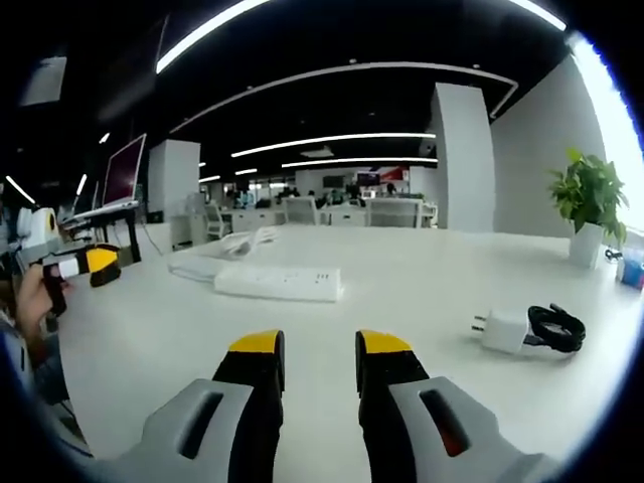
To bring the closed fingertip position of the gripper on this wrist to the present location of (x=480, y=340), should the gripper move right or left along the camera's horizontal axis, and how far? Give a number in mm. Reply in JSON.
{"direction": "right", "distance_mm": 161}

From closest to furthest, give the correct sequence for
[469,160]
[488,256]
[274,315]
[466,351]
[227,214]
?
[466,351] → [274,315] → [488,256] → [469,160] → [227,214]

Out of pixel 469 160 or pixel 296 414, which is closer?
pixel 296 414

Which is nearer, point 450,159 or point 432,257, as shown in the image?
point 432,257

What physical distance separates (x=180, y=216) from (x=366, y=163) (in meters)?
4.451

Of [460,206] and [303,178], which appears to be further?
[303,178]

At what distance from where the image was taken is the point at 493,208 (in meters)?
2.296

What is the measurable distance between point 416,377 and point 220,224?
11.738ft

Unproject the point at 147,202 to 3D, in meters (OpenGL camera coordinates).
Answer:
(-4.139, 0.918, -3.819)

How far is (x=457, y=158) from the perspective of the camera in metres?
2.380

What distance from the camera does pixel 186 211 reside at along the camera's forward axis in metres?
3.820

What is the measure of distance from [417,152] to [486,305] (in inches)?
203.10

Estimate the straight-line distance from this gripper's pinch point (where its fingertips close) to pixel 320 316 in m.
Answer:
0.131

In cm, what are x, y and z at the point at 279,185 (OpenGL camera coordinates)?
(-101.1, 136.8, -508.8)

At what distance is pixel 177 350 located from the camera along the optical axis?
15.6 centimetres

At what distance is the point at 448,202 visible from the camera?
2.546m

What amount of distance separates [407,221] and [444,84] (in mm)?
2564

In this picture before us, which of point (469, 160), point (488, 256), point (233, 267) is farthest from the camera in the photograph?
point (469, 160)

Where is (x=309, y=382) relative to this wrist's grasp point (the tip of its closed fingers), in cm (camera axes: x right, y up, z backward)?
(-2.0, -5.6, -1.3)

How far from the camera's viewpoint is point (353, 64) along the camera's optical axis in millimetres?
2077

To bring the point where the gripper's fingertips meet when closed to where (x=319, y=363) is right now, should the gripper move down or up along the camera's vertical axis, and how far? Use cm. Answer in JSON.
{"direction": "down", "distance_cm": 5.2}

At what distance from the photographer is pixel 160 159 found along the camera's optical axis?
3.530m

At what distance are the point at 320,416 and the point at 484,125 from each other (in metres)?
3.633

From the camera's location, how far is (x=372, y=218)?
1.699m

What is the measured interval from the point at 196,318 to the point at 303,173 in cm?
531.8

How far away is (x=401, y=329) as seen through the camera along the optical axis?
21.3cm

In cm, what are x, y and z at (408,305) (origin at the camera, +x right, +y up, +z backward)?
(12.3, -9.0, -27.2)
